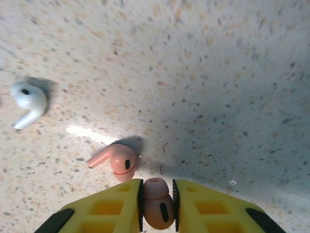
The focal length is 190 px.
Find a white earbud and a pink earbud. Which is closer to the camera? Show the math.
White earbud: at (27, 100), depth ≈ 10.7 cm
Pink earbud: at (158, 208), depth ≈ 8.1 cm
Comparison: 8.1 < 10.7
Closer to the camera: pink earbud
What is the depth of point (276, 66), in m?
0.093
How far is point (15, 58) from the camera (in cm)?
11.9
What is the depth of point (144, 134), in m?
0.113
